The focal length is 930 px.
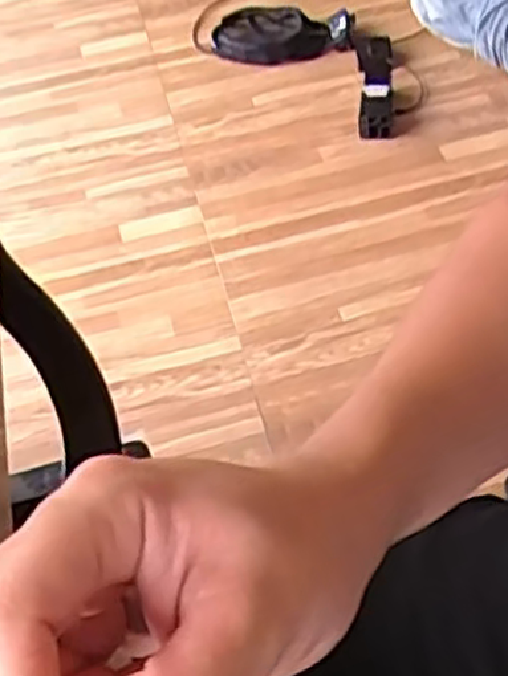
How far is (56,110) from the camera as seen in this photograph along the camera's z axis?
1.812 metres

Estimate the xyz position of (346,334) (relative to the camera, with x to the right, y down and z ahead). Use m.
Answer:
(0.144, -0.005, 1.435)

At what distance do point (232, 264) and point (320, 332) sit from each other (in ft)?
0.681

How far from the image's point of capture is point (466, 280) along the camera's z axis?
0.362 metres

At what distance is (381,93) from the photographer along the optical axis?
173.3cm

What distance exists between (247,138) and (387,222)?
0.331 metres

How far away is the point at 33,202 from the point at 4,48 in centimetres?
46.5

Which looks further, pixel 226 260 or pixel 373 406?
pixel 226 260

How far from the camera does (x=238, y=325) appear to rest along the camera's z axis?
4.840 feet

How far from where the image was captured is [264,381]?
139.7cm

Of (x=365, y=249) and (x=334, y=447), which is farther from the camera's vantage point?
(x=365, y=249)

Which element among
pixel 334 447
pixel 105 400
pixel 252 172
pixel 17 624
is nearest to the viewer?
pixel 17 624

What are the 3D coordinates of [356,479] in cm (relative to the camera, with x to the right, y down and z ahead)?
(2.9, 4.0, 26.4)

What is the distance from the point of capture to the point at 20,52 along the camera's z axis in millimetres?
1945

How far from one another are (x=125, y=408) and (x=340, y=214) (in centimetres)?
51.1

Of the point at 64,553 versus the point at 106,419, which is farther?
the point at 106,419

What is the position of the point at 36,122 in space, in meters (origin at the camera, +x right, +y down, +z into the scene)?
(-0.406, -0.406, 1.796)

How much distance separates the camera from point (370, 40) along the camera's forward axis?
1.862 m

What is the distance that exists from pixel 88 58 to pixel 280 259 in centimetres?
68.4

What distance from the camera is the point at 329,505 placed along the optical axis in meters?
0.248

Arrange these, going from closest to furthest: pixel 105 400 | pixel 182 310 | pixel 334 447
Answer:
pixel 334 447 < pixel 105 400 < pixel 182 310

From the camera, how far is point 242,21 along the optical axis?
1937mm

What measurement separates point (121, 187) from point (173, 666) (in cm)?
155.5
